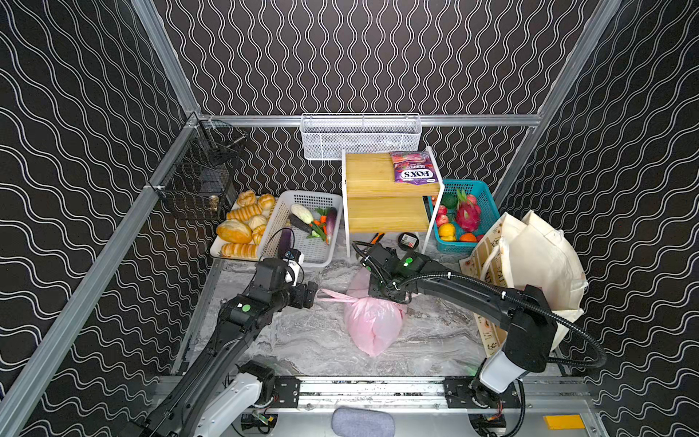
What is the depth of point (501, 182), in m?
1.17
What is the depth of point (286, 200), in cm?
114.0
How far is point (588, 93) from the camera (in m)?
0.78
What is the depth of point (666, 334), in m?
0.56
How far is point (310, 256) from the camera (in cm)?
103.7
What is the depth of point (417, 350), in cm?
84.0
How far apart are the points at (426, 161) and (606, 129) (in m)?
0.46
